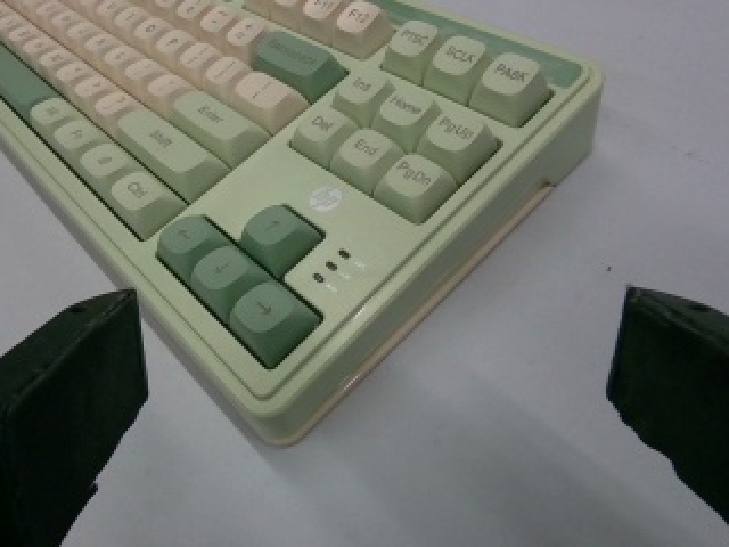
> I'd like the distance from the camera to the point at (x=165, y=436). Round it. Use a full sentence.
The range from the camera to the point at (x=165, y=436) is 14 centimetres.
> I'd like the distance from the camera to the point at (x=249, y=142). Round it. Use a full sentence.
The range from the camera to the point at (x=249, y=142) is 16 centimetres.
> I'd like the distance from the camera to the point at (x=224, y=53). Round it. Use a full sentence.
The range from the camera to the point at (x=224, y=53) is 20 centimetres.
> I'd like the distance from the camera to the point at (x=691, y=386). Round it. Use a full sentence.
The range from the camera to the point at (x=691, y=386) is 8 centimetres.
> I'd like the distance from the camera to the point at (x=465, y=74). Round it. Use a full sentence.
The range from the camera to the point at (x=465, y=74) is 16 centimetres.
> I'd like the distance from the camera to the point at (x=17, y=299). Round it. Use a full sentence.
The range from the camera to the point at (x=17, y=299) is 17 centimetres.
